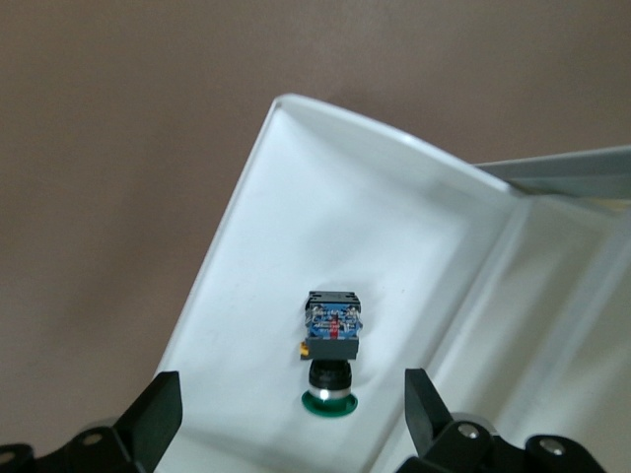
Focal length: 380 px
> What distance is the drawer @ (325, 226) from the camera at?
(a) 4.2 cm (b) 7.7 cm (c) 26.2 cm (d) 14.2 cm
c
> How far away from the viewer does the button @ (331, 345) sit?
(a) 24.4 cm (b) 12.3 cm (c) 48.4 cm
a
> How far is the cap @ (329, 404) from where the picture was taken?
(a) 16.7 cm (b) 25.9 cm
b
